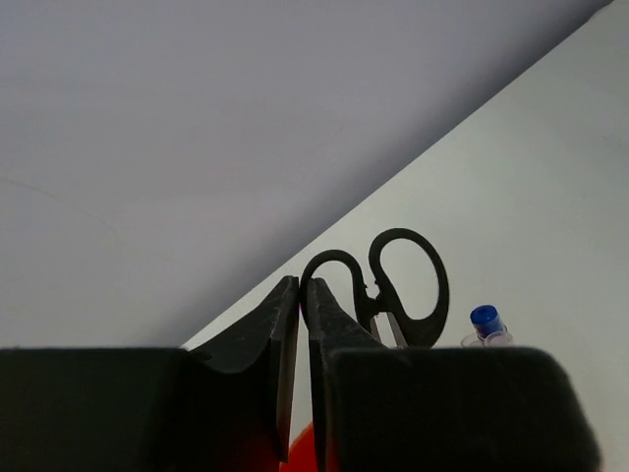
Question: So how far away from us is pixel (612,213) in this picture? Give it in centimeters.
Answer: 24.6 centimeters

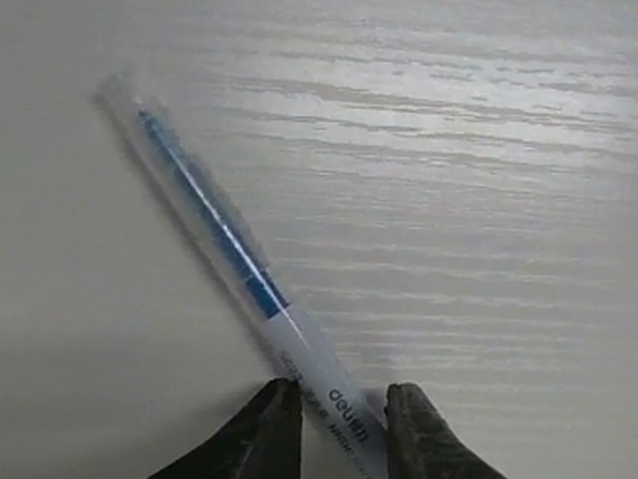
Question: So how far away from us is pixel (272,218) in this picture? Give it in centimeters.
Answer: 15.0 centimeters

